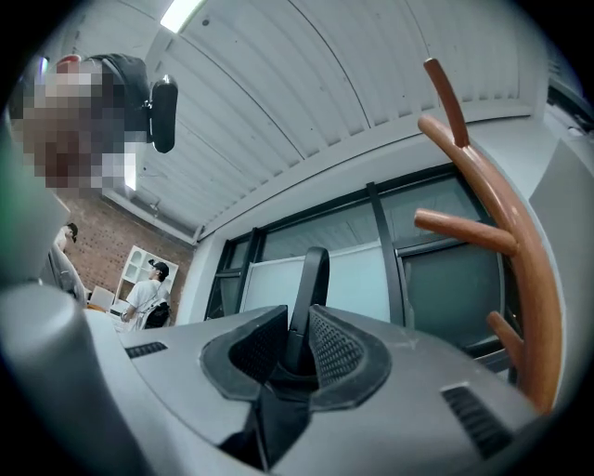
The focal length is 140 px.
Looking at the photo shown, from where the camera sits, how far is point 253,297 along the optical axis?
1.604 meters

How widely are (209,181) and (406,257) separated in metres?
2.433

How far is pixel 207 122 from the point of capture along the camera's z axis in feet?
3.385

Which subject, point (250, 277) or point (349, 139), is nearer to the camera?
point (349, 139)

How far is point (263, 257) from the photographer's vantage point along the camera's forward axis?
1972 mm

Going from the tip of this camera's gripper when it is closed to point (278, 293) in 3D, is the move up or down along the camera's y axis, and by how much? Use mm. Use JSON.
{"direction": "down", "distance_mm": 552}

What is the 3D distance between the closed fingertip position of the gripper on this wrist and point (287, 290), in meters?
1.355

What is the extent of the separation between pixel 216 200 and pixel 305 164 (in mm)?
1614

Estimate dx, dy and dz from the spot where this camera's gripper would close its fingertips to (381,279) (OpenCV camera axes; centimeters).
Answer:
(61.2, 26.2, 79.7)

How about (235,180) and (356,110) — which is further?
(235,180)

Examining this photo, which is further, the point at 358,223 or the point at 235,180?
the point at 235,180

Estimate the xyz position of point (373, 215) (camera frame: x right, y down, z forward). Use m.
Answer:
(0.710, -0.195, 1.225)

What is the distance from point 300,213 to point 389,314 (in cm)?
139.7

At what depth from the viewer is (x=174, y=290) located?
239.5cm

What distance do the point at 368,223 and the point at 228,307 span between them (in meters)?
2.356

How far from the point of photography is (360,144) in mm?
1077

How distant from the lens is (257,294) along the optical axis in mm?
1590

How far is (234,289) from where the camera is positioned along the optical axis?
2.019 metres

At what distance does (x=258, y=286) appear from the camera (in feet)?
5.356

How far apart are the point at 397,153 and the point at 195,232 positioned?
393.7 centimetres

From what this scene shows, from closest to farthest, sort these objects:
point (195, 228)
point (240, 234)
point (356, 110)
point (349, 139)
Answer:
1. point (356, 110)
2. point (349, 139)
3. point (240, 234)
4. point (195, 228)

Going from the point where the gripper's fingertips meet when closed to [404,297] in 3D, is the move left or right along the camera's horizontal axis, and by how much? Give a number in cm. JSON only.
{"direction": "right", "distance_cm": 65.7}

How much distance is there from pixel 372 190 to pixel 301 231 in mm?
932

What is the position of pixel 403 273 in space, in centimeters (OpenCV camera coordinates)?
(67.9, 24.6, 76.8)

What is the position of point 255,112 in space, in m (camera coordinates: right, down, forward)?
(-0.389, -1.118, 1.003)

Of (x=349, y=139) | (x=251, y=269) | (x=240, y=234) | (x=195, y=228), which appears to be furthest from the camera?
(x=195, y=228)

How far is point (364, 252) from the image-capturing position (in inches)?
42.36
